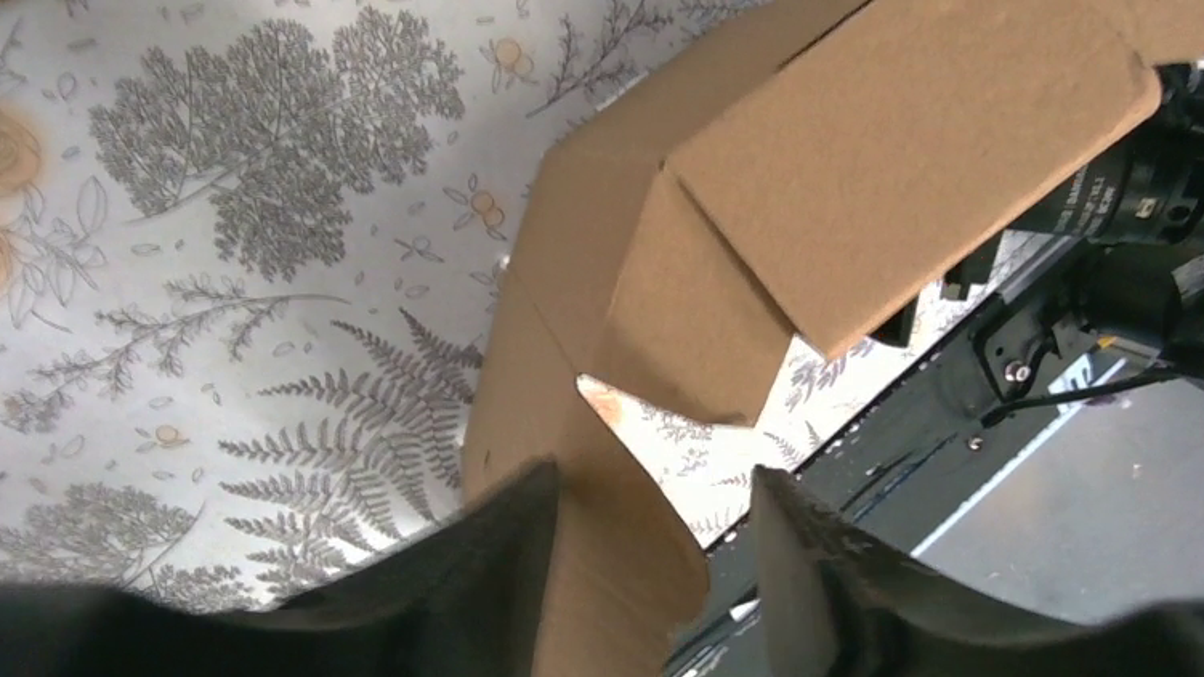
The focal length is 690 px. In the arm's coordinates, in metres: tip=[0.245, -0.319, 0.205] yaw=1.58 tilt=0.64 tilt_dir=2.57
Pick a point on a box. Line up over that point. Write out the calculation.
Box: at (799, 183)
Where the gripper would land: (506, 306)
Error right in the image: about 0.032 m
Error up in the image: about 0.061 m
Image right, in the arm's axes = (cos(yaw), sin(yaw)) = (cos(1.58), sin(1.58)) = (-0.009, 1.000)
Image up, in the arm's axes = (-sin(yaw), cos(yaw)) = (-1.000, -0.009)
Move = error right * image right + error up * image up = 0.032 * (-0.009, 1.000) + 0.061 * (-1.000, -0.009) = (-0.061, 0.031) m
Target = tip + move = (0.245, -0.319) + (-0.061, 0.031) = (0.184, -0.288) m
Length of the move = sqrt((-0.061)^2 + 0.031^2) = 0.068 m
Lined up before the move (within 0.02 m)? 0.068 >= 0.02, so no
